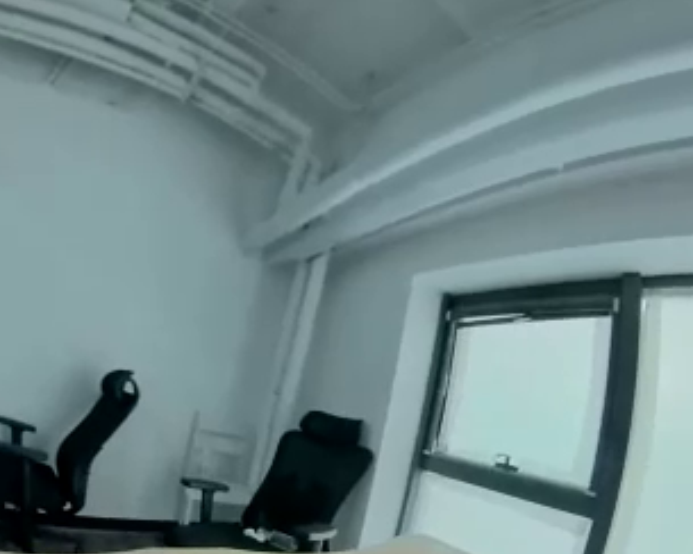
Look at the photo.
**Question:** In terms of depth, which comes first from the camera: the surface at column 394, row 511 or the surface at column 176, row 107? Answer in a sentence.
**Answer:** That's the surface at column 394, row 511.

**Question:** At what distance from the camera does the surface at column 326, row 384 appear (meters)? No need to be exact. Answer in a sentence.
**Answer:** It's 2.0 meters away.

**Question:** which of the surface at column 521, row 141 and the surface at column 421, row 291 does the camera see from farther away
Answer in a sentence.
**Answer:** The more distant is the surface at column 421, row 291.

